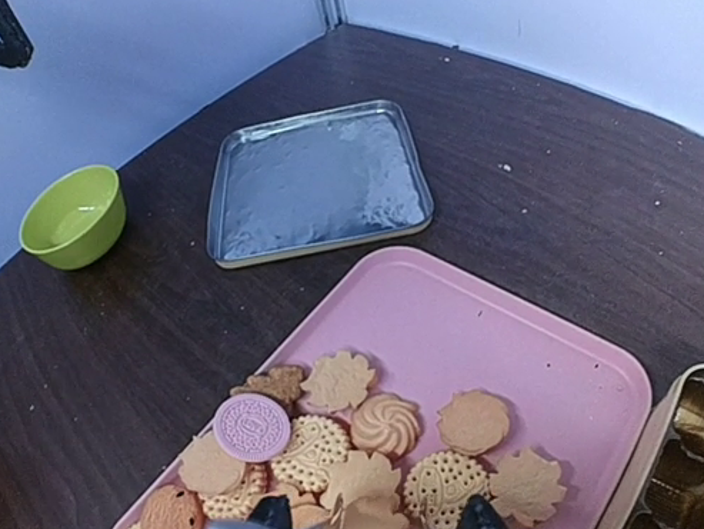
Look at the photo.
<question>If you measured from the camera, would the spot at pixel (457,472) or the spot at pixel (459,381) be closer?
(a) the spot at pixel (459,381)
(b) the spot at pixel (457,472)</question>
<answer>(b)</answer>
<question>how much deeper in the frame is the spot at pixel (524,0) than the spot at pixel (354,498)
(a) 242 millimeters
(b) 49 millimeters
(c) 142 millimeters
(d) 83 millimeters</question>
<answer>(a)</answer>
<question>Is the spot at pixel (249,13) in excess of 840 millimeters from the lens?
(a) Yes
(b) No</question>
<answer>(b)</answer>
<question>Depth of the spot at pixel (481,345) from the viewer?
(a) 301 millimeters
(b) 145 millimeters</question>
<answer>(a)</answer>
<question>What is the Euclidean distance between the spot at pixel (481,345) and the spot at pixel (524,0)?
(a) 1725 millimeters
(b) 416 millimeters
(c) 848 millimeters</question>
<answer>(b)</answer>
<question>Judging from the image, how far is the spot at pixel (136,379) from the spot at pixel (249,13)?
(a) 509 millimeters
(b) 244 millimeters</question>
<answer>(a)</answer>
